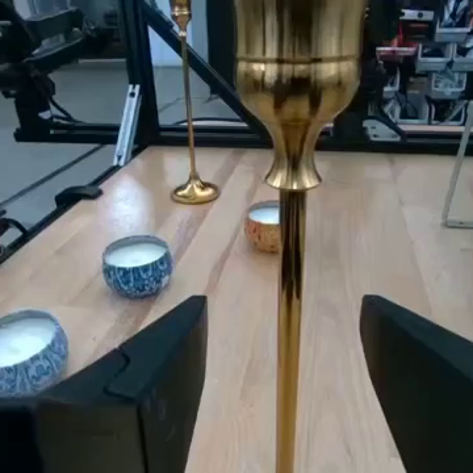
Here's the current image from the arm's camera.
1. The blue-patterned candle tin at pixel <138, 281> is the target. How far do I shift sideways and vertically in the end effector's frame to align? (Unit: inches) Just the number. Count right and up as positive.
[-3.9, -4.3]
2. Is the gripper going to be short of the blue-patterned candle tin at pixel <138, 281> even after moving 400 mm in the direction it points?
No
